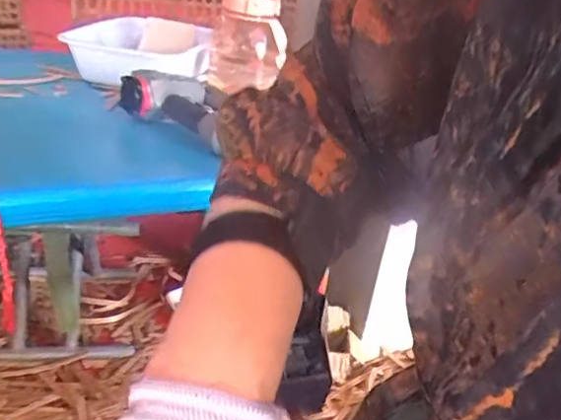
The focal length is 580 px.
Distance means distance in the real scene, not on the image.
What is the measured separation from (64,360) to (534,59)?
1045 millimetres

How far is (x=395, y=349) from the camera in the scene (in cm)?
120.9

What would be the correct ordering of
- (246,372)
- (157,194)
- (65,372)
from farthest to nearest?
(65,372) > (157,194) > (246,372)

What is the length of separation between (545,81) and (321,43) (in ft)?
0.517

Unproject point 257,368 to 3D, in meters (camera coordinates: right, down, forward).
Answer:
(-0.009, 0.062, 0.225)

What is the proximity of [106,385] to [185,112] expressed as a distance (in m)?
0.523

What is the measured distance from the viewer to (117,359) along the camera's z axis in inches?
42.97

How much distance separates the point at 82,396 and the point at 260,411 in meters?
0.887

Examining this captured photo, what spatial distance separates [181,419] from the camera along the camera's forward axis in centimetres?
20.5

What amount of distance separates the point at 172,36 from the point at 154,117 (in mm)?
337

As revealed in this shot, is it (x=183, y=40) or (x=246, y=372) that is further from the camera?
(x=183, y=40)

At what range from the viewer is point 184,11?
5.798 ft

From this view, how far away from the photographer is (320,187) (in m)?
0.298

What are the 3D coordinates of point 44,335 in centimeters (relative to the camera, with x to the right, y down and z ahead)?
(-45.9, 24.6, 113.7)

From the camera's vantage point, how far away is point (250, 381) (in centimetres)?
22.1

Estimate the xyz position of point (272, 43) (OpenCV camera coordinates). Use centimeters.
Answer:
(-1.2, -27.2, 95.6)

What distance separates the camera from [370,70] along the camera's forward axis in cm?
29.2

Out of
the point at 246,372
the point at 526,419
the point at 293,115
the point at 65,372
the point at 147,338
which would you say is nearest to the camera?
the point at 526,419

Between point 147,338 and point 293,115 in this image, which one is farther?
point 147,338

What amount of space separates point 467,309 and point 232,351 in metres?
0.091

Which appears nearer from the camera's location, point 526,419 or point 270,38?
point 526,419

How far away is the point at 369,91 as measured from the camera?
295 millimetres

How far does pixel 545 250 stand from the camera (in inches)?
6.77
